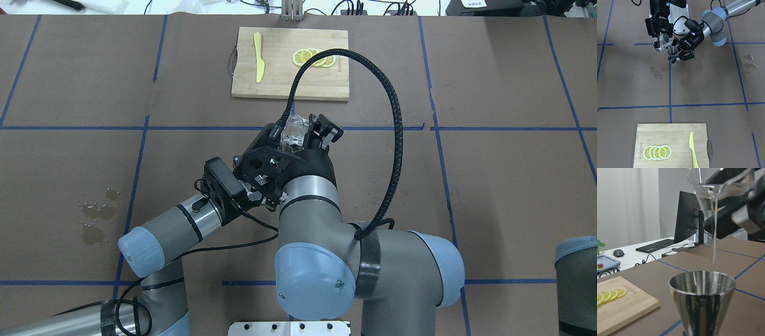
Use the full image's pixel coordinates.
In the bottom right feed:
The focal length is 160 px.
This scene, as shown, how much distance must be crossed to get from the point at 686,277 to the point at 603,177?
2665 mm

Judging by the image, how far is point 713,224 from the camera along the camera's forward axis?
0.562ft

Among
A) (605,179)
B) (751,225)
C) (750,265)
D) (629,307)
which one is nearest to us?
(751,225)

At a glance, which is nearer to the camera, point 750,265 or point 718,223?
point 718,223

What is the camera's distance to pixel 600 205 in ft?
7.987

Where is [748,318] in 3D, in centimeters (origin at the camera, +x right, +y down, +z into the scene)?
(17.8, 17.7, 42.4)

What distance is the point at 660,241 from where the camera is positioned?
62.62 inches

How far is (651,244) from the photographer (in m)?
1.467

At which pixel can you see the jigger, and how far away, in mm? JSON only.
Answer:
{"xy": [702, 298], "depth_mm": 184}

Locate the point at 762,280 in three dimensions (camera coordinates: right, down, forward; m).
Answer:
(0.326, 0.113, 0.636)

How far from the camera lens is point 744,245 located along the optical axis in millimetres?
1150

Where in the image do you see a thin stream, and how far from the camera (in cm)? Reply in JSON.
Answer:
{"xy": [714, 238], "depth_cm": 18.2}

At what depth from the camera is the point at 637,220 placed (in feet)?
9.083

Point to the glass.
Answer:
[723, 180]

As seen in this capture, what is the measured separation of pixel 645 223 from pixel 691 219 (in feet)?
5.568

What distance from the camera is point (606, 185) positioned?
245.0 centimetres

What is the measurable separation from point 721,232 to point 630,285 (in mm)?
457

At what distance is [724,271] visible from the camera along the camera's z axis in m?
0.718

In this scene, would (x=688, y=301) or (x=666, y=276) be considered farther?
(x=666, y=276)

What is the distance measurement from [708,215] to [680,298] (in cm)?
10.2
